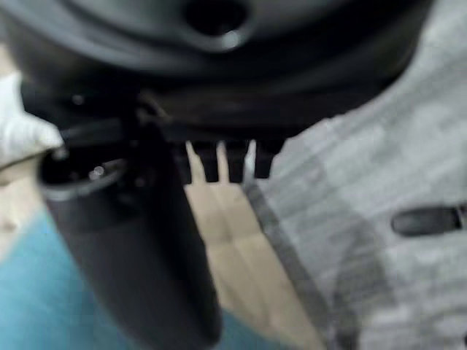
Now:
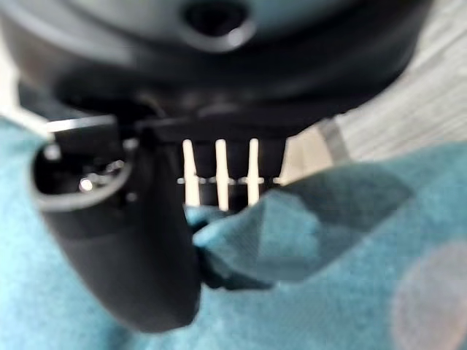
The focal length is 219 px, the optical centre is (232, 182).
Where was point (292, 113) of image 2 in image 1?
on the gripper
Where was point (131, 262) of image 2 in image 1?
on the gripper
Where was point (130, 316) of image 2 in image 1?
on the gripper
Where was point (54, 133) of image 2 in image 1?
moved
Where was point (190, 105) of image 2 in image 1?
on the gripper
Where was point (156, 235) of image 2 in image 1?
on the gripper
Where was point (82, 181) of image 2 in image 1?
moved
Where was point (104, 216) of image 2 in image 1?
on the gripper
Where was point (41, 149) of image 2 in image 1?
on the gripper
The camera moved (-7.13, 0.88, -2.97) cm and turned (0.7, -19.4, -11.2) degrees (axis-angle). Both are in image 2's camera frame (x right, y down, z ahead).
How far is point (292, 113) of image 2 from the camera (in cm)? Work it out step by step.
Match in image 1: it moves with the camera, so can't triangulate
Estimated depth ≈ 6.1 cm
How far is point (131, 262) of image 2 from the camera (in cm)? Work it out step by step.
Match in image 1: it moves with the camera, so can't triangulate
Estimated depth ≈ 6.1 cm
